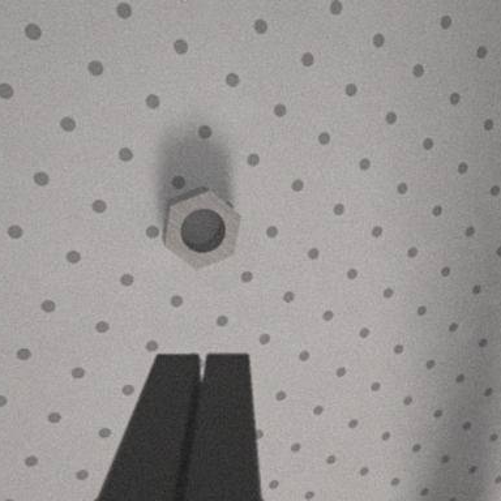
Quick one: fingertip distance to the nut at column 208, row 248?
5.5 inches.
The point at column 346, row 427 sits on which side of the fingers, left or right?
Right.
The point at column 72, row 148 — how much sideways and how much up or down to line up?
2.8 inches left / 0.6 inches up.
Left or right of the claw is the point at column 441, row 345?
Right.
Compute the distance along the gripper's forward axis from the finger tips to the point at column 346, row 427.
5.7 inches.
